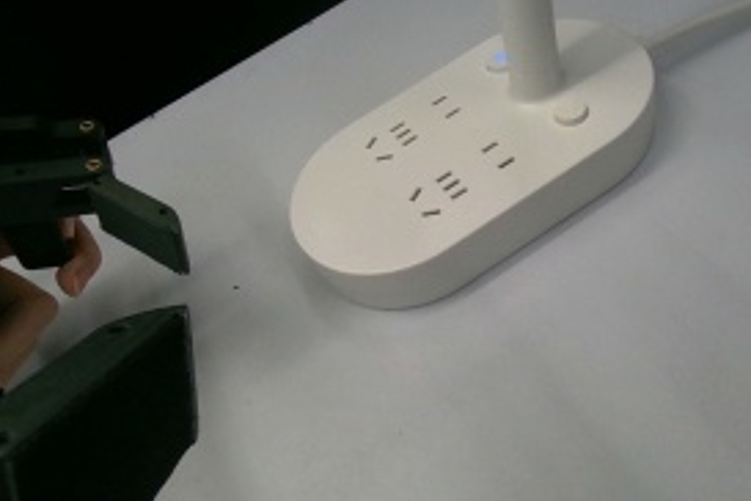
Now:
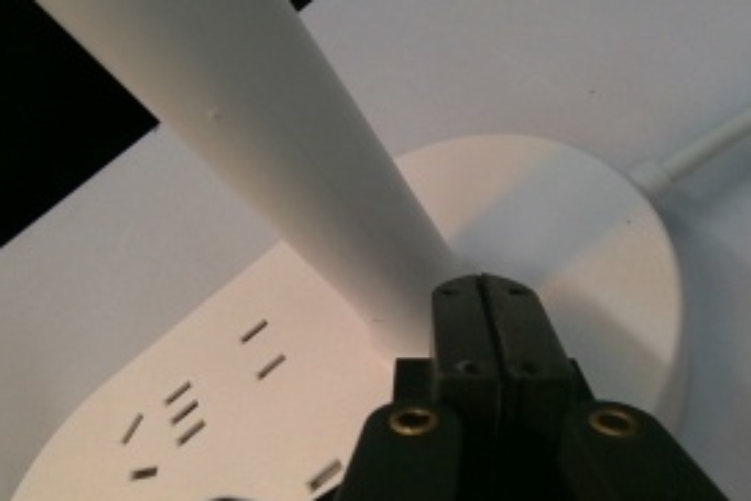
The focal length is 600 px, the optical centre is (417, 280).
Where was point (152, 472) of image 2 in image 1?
[389, 157]
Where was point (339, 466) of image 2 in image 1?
[496, 145]
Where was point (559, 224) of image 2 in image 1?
[601, 56]
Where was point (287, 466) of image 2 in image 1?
[468, 147]
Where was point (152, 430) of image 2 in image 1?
[386, 141]
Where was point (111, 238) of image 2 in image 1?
[288, 82]
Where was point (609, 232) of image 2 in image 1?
[625, 59]
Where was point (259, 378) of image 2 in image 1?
[446, 118]
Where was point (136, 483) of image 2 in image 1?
[381, 161]
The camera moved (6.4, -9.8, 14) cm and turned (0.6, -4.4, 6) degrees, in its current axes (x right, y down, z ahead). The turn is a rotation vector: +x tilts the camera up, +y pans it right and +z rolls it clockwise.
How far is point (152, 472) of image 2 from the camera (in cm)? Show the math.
In image 1: (389, 157)
Lens distortion: small
With the camera's turn undone = (389, 157) rotated by (-0.6, 4.4, -6) degrees = (423, 165)
Shift in y = 165 - 472 = -307 px
Pixels from centre = 165 - 280 = -115 px
Depth = (focal length * move down - pixels from centre * move ahead) / shift = (600 * (-9.8) - (-115) * 14) / (-307) = (-5880 - (-1610)) / (-307) = -4270 / (-307) = 13.9 cm
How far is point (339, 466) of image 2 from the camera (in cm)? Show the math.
In image 1: (496, 145)
Lens distortion: small
With the camera's turn undone = (496, 145) rotated by (-0.6, 4.4, -6) degrees = (529, 140)
Shift in y = 140 - 466 = -326 px
Pixels from centre = 140 - 280 = -140 px
Depth = (focal length * move down - pixels from centre * move ahead) / shift = (600 * (-9.8) - (-140) * 14) / (-326) = (-5880 - (-1960)) / (-326) = -3920 / (-326) = 12.0 cm
